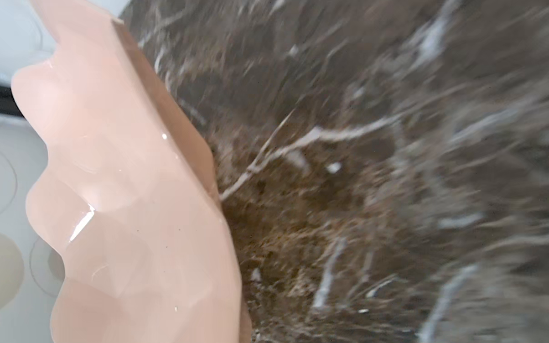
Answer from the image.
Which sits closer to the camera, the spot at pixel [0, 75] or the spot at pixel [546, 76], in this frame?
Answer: the spot at pixel [546, 76]
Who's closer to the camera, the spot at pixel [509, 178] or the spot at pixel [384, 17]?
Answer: the spot at pixel [509, 178]
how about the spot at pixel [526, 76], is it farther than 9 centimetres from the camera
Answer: yes
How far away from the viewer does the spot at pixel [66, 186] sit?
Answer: 17.6 centimetres
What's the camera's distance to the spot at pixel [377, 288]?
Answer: 16.1 centimetres
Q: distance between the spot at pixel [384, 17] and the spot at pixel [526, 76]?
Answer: 6.6 centimetres
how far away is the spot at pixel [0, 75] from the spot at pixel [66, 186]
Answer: 32.5 centimetres
